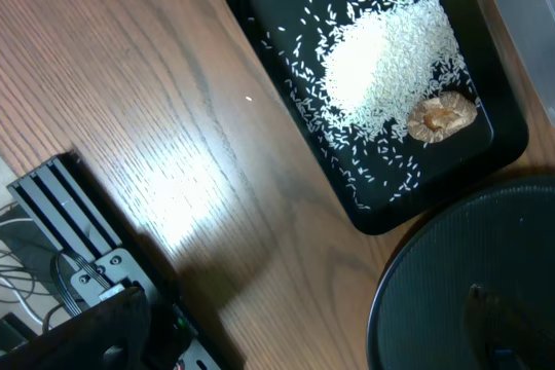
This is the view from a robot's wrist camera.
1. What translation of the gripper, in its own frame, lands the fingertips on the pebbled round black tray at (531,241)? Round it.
25 centimeters to the right, 15 centimeters down and 24 centimeters forward
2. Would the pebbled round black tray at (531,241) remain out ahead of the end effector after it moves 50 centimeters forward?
No
